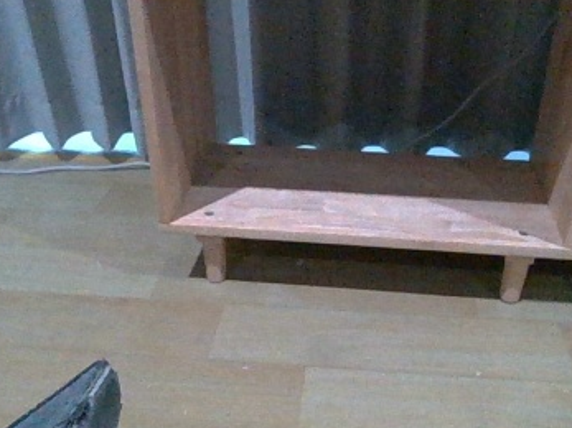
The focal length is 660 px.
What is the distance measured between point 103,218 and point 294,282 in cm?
39.1

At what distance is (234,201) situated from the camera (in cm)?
100.4

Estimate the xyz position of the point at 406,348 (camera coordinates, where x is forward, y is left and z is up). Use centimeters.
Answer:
(89.4, -16.6, -18.6)

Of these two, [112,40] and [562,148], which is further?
[112,40]

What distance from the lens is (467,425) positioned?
2.547 ft

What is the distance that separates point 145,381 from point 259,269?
279mm

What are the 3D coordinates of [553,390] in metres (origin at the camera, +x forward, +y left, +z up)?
(0.821, -0.346, -0.229)

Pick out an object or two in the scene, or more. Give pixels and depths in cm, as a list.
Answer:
- floor (338, 425): 78.6 cm

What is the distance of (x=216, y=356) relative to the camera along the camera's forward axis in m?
0.895

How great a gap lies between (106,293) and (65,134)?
0.432 m

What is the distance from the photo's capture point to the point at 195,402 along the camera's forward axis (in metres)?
0.826

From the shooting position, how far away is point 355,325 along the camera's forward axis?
940 millimetres

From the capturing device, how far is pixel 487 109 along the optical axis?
3.651 feet

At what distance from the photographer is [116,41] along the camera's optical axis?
4.034 feet

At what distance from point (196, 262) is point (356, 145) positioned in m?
0.347

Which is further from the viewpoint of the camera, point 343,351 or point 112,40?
point 112,40

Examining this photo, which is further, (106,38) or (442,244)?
(106,38)

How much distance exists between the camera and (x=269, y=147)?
1.151m
